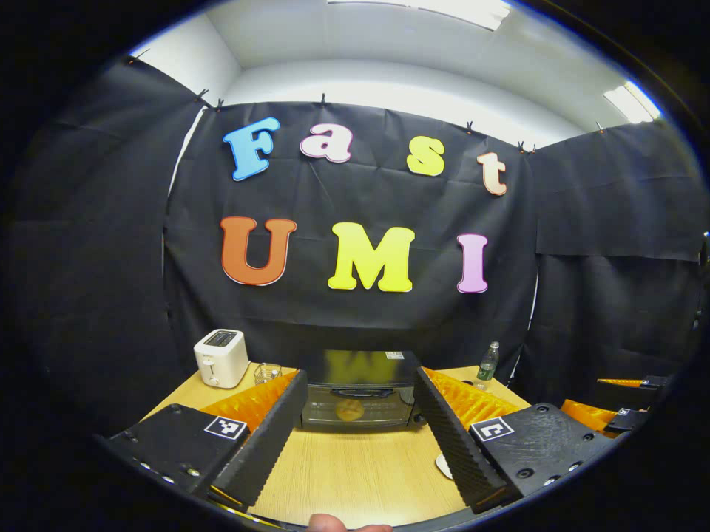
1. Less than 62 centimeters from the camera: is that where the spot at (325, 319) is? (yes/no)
No.
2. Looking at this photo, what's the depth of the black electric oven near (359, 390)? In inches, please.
Approximately 16.4 inches.
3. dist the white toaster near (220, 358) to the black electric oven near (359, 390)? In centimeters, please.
Approximately 40.4 centimeters.
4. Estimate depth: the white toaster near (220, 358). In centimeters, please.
Approximately 53.7 centimeters.
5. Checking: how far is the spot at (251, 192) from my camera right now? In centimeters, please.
Approximately 87.1 centimeters.
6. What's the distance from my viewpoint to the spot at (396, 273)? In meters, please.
Approximately 0.957 meters.
